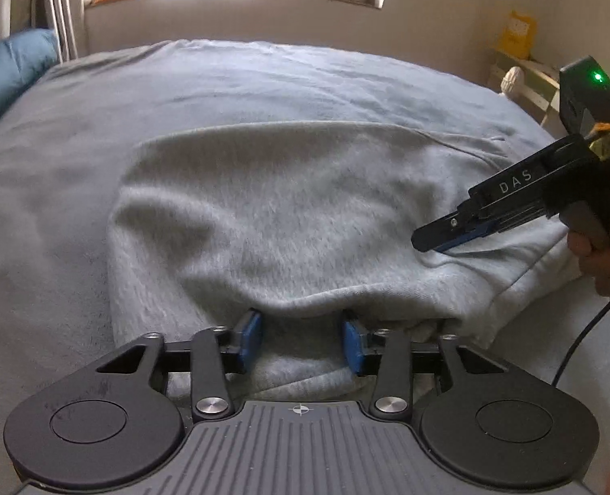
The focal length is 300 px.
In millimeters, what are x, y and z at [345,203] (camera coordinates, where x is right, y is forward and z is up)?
(30, 227, 33)

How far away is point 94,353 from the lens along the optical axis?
0.138 meters

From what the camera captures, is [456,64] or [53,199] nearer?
[53,199]

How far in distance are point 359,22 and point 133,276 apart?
1.498 metres

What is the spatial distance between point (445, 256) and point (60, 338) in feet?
0.900

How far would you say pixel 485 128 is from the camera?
474 millimetres

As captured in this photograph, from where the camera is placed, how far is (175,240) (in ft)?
0.572

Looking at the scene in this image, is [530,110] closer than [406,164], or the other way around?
[406,164]

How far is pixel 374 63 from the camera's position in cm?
62.0

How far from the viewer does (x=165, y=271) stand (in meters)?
0.160

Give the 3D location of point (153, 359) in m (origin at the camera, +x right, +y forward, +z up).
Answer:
(-0.045, 0.077, -0.033)

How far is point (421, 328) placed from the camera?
0.485 ft

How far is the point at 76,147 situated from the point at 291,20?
1.248m

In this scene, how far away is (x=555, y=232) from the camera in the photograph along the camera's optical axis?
0.225 m

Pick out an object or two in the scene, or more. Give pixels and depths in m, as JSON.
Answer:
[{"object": "bed", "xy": [58, 151], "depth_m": 0.253}]

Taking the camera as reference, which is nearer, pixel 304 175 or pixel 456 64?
pixel 304 175

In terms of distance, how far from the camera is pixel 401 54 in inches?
49.36

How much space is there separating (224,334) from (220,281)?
0.184ft
